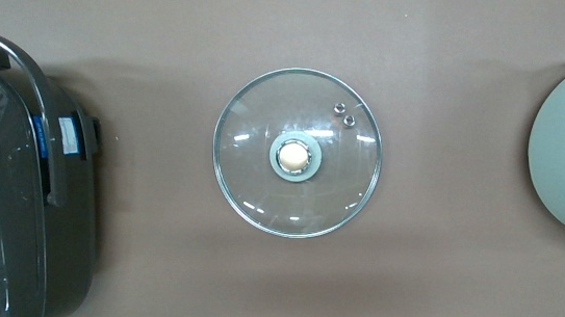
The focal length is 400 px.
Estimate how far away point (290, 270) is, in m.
0.605
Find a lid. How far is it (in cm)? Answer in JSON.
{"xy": [298, 138], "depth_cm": 55.5}
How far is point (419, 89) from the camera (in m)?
0.562
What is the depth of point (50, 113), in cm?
44.3
